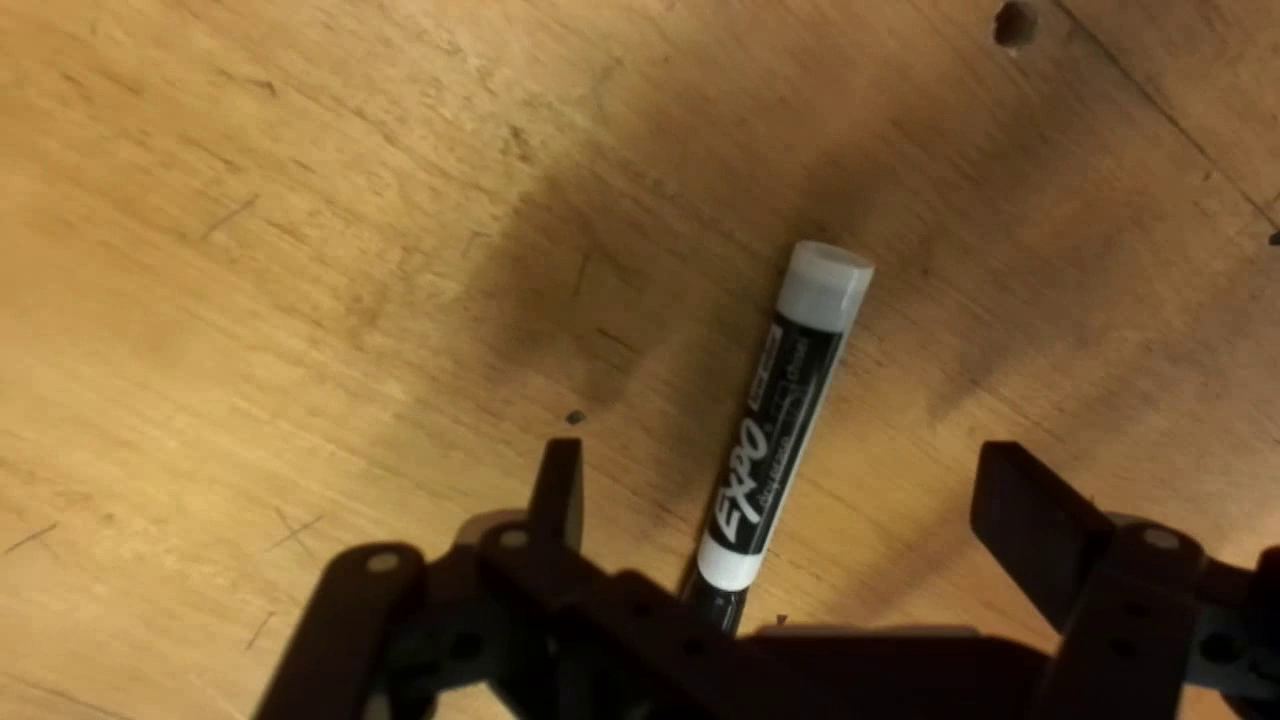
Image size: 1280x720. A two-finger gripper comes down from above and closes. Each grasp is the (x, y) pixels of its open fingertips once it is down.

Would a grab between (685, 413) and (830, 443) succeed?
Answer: Yes

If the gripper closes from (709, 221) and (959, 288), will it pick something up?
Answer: No

